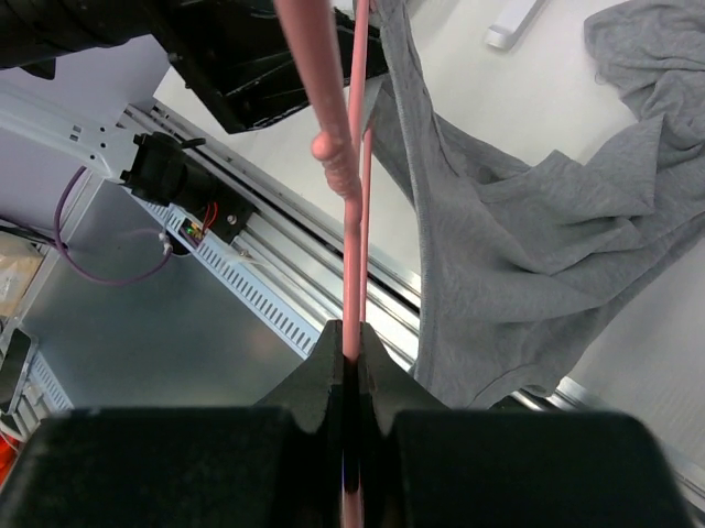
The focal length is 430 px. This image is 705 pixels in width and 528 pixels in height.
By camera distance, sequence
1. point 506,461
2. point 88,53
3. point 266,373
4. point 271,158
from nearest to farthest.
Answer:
point 506,461 < point 266,373 < point 271,158 < point 88,53

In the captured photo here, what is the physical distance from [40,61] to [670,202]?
1.550 ft

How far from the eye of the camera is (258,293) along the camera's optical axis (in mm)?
593

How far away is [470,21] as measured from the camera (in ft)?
1.75

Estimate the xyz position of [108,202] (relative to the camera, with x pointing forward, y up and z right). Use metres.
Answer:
(0.779, 0.120, -0.453)

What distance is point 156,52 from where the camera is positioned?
804 millimetres

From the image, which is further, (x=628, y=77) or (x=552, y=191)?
(x=628, y=77)

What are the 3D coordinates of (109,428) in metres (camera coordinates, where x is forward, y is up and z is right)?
(0.032, -0.012, -0.019)

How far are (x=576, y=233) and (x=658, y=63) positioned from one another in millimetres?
187

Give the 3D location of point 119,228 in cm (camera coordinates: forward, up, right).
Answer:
(75.1, 7.1, -41.7)

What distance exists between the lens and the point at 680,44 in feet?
1.31

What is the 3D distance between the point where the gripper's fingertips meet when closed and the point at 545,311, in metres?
0.28

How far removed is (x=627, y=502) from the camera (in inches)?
1.14

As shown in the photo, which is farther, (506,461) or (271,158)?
(271,158)

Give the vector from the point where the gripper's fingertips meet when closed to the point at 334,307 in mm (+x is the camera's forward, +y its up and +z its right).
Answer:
(390, -29, -26)

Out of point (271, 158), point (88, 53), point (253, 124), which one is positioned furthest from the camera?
point (88, 53)

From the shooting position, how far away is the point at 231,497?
0.03m

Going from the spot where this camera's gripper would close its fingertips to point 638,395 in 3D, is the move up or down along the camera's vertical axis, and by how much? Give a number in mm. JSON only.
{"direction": "down", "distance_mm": 96}

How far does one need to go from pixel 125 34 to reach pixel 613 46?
461 mm

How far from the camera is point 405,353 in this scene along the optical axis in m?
0.49

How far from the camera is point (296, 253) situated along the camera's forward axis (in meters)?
0.58

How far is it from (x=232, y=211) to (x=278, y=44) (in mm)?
482

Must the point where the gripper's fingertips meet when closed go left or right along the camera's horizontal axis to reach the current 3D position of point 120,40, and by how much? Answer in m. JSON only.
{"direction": "left", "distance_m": 0.110}

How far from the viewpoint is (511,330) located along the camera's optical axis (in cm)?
38.3

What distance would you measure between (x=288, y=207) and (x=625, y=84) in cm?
42.0

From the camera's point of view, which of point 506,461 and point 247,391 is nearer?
point 506,461

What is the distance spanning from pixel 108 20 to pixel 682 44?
1.556 ft
